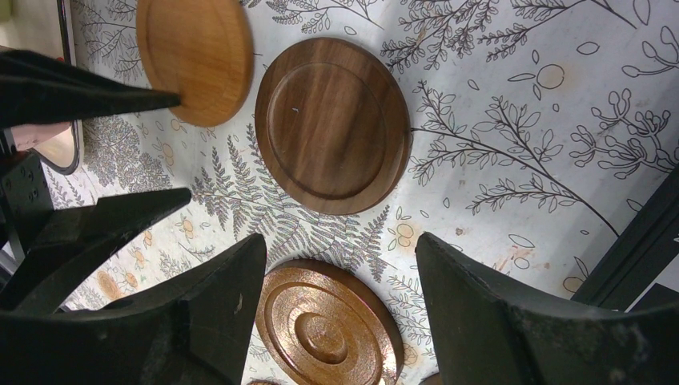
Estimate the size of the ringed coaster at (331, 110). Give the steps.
Real span ≈ 8.7 cm
Edges: (321, 37), (343, 213)
Apparent span = √((343 - 321)² + (213 - 37)²) = 177 px
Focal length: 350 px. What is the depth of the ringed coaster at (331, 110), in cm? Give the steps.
Distance from the camera = focal length · real span / apparent span = 350 · 8.7 / 177 = 17.2 cm
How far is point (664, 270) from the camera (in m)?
0.117
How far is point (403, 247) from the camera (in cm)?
18.6
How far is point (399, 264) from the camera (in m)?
0.190
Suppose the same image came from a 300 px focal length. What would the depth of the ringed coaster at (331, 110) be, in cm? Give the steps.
Distance from the camera = focal length · real span / apparent span = 300 · 8.7 / 177 = 14.7 cm
